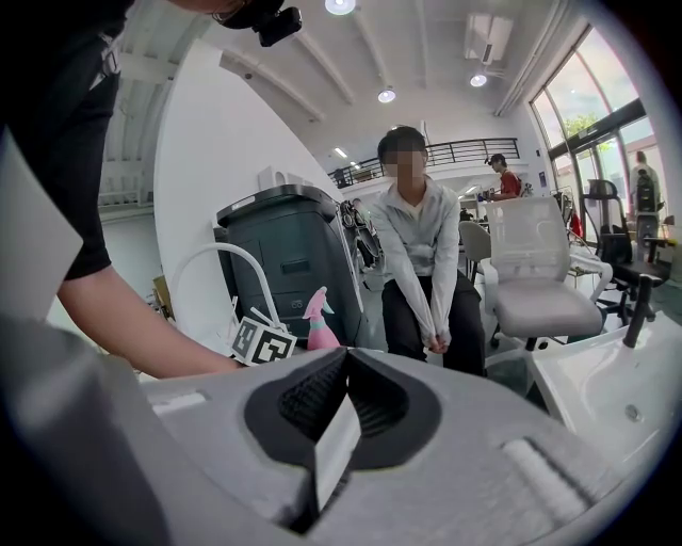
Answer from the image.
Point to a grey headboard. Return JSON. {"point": null}
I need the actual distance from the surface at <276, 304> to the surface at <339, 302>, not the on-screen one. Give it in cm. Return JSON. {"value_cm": 29.0}
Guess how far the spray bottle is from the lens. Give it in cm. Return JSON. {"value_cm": 33.3}
